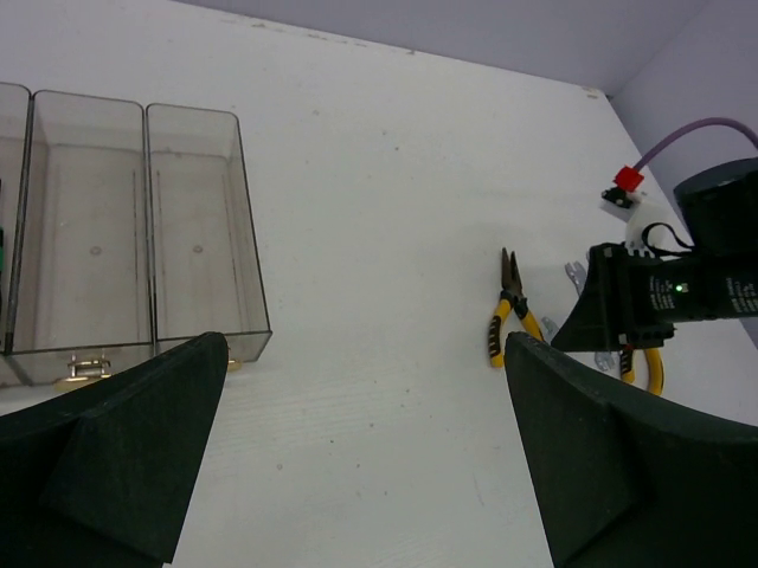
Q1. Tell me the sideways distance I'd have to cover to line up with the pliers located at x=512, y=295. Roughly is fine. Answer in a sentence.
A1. It's 15 centimetres to the right.

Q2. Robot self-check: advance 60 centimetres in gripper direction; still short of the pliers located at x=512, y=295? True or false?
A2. False

